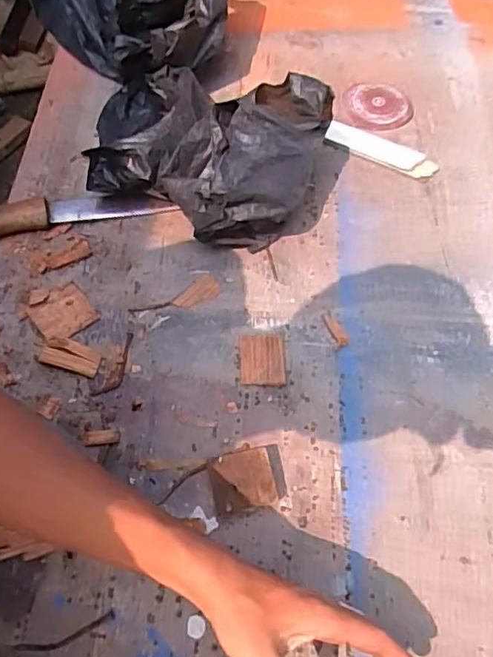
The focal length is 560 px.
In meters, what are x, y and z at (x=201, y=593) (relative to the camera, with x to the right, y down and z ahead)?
(-0.033, 0.182, 0.382)

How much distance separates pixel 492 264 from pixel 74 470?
0.53 m

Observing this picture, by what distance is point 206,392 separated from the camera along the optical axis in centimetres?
57.5

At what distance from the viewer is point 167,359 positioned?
589 millimetres

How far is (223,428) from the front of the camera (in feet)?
1.83

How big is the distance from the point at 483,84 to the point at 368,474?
1.963ft

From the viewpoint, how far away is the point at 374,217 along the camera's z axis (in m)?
0.71

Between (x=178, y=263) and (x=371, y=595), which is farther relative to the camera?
(x=178, y=263)

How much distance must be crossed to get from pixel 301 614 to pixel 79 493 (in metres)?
0.17

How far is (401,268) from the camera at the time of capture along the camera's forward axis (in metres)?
0.67

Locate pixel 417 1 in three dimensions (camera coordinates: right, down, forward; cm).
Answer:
(26.8, -52.3, 92.7)

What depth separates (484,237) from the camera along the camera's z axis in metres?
0.70

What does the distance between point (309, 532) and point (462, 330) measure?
0.28m

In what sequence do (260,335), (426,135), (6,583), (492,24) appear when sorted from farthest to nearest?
(492,24) → (426,135) → (260,335) → (6,583)

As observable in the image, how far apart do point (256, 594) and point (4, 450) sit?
7.75 inches

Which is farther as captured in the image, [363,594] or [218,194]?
[218,194]

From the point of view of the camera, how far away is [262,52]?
83.3 centimetres

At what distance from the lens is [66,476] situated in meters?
0.36

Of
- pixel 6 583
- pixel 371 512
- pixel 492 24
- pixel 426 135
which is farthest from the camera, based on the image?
pixel 492 24

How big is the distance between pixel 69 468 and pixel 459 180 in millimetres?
605

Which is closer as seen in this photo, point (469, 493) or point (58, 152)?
point (469, 493)

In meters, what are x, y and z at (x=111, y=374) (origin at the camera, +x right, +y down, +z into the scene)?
(-0.144, 0.049, 0.576)

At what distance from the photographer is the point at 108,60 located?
0.78 metres
